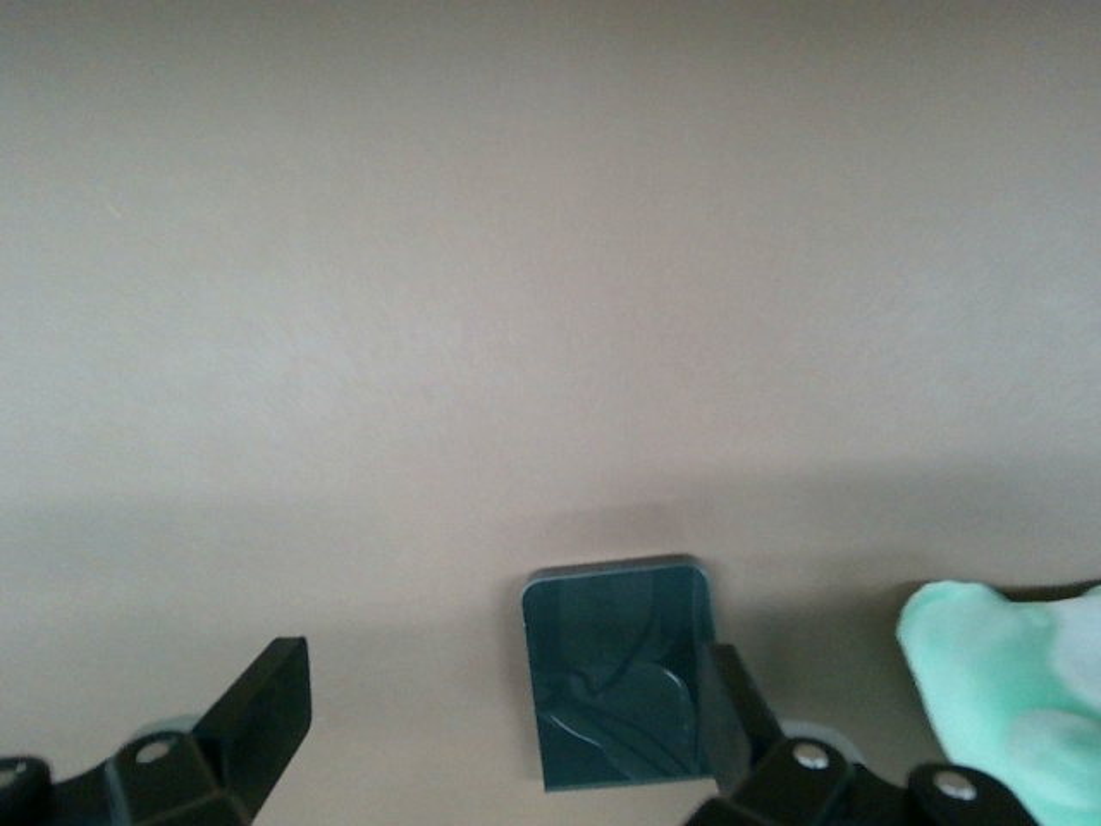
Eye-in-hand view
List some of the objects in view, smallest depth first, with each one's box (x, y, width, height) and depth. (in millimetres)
1. mint green plush toy: [898, 582, 203, 244]; 184 mm
2. dark teal plastic case: [523, 556, 191, 236]; 264 mm

